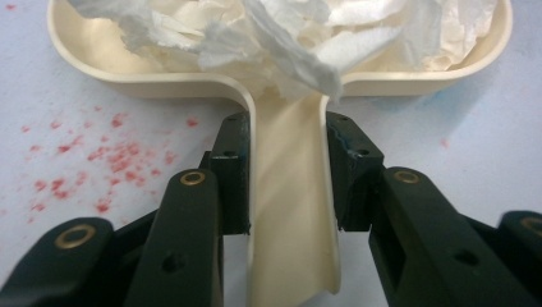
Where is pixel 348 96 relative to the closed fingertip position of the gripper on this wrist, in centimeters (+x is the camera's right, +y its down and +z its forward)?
(2.9, -2.1, 1.5)

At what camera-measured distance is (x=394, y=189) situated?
6.6 cm

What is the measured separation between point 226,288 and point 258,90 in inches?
3.11

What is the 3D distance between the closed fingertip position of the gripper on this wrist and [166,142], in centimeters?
5.1

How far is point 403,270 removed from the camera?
6.1cm

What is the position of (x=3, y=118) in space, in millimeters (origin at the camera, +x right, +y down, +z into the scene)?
(-116, -15, 119)

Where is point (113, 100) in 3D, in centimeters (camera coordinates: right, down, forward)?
(-7.0, -2.4, 12.2)

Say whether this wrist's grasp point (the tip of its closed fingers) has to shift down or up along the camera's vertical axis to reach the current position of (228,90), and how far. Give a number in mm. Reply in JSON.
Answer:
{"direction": "up", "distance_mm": 17}

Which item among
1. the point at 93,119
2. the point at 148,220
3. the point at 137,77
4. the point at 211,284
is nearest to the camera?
the point at 211,284

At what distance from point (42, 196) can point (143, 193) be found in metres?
0.042

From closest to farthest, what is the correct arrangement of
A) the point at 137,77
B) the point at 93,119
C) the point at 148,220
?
the point at 148,220, the point at 137,77, the point at 93,119

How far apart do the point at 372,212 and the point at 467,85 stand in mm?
97

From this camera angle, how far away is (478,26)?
0.095m

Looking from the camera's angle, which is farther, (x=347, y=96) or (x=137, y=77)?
(x=347, y=96)

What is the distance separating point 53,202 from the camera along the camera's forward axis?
11.4 centimetres

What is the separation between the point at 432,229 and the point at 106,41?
0.436 feet

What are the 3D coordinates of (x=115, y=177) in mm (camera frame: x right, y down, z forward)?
(-66, 10, 116)

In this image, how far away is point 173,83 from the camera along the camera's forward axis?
0.091 m

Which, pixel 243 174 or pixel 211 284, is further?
pixel 243 174

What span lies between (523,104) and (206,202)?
151 millimetres

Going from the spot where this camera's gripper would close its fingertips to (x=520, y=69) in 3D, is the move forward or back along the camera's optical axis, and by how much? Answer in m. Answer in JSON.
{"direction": "forward", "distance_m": 0.023}

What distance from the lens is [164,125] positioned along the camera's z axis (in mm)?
121

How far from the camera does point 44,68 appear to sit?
0.124m

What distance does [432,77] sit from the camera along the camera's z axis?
3.57 inches

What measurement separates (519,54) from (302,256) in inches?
5.56

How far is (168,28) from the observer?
0.087 metres

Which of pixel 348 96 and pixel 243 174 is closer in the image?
pixel 243 174
